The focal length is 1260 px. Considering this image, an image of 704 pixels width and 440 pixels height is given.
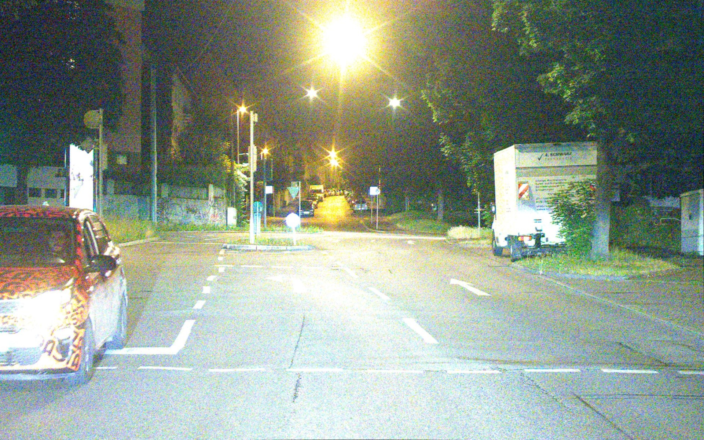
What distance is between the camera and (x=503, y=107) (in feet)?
141

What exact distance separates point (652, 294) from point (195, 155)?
188ft

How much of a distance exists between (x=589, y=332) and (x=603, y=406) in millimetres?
5876

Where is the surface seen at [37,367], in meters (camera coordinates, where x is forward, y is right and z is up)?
(10.22, -2.54, -1.23)

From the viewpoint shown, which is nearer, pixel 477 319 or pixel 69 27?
pixel 477 319

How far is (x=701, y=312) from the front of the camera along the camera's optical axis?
58.5 ft

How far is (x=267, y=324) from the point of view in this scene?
1597 centimetres

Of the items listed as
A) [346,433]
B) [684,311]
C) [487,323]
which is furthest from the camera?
[684,311]

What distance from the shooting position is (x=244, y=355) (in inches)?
500

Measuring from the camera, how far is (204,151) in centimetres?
7606

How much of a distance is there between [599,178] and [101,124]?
24655mm

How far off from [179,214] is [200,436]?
62.4m

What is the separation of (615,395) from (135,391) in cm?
390

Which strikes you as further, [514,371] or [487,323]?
[487,323]

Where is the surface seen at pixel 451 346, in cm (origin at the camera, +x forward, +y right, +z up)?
(1346, 109, -139)

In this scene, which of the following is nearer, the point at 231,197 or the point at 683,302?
the point at 683,302

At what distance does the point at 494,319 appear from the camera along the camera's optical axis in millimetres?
16998

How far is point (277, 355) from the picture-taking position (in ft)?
41.7

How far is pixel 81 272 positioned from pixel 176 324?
16.7ft

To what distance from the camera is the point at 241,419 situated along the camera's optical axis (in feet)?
29.3

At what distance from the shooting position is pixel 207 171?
72.7m

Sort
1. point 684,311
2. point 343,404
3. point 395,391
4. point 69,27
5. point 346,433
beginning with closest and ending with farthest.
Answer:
1. point 346,433
2. point 343,404
3. point 395,391
4. point 684,311
5. point 69,27

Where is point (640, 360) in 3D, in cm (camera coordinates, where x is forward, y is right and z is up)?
(1271, 294, -145)
